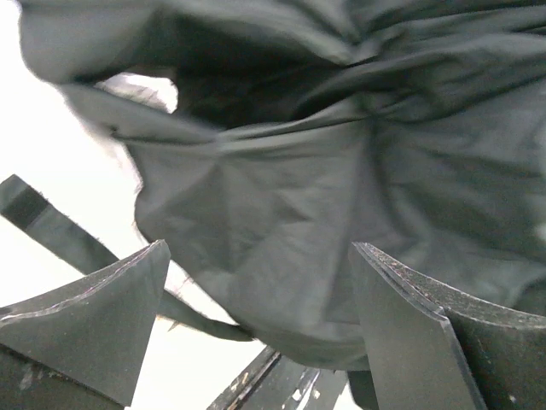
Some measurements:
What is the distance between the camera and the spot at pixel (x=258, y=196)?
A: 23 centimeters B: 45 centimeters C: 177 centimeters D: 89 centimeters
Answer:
A
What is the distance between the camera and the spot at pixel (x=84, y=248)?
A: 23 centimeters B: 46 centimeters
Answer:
A
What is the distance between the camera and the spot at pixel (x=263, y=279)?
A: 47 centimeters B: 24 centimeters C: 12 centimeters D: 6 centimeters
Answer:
B
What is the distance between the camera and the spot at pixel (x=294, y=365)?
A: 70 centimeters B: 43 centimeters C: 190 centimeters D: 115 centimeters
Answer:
B
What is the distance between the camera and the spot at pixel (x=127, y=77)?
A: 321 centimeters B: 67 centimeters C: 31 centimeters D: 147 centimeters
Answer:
C
